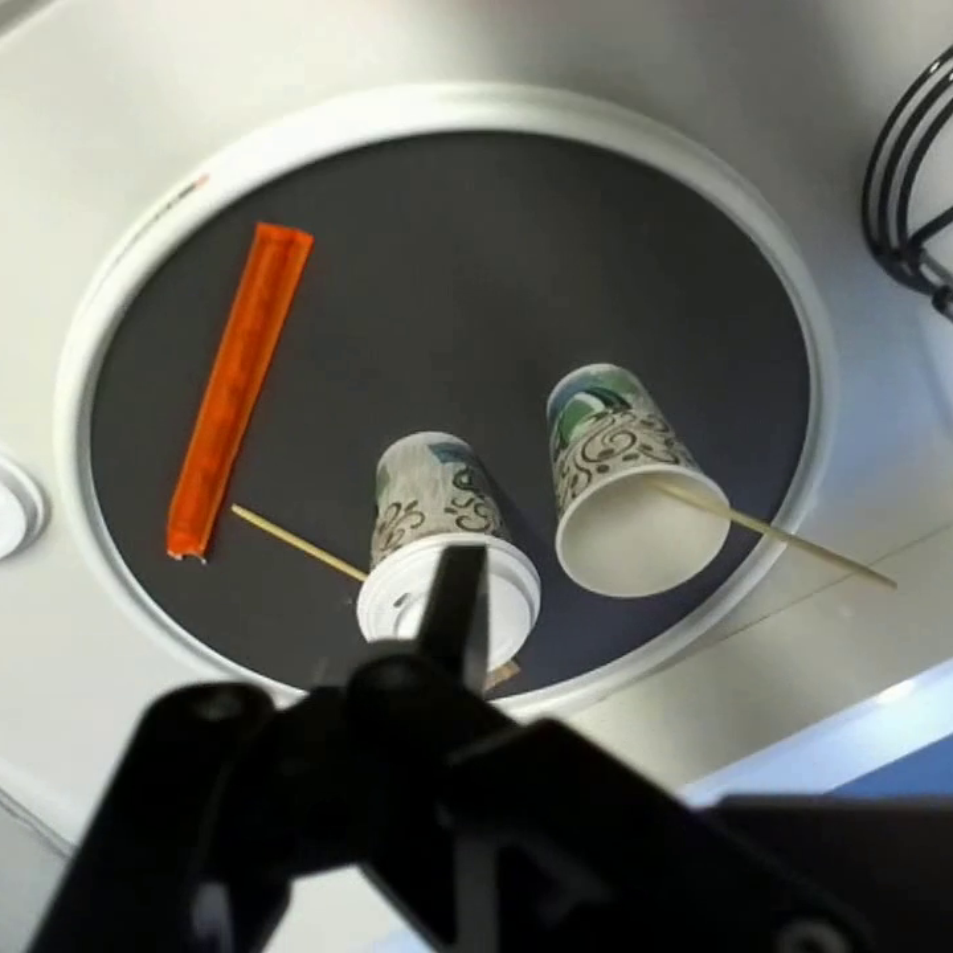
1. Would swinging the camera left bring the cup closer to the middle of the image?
No.
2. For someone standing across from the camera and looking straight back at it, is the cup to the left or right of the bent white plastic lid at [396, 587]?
Left.
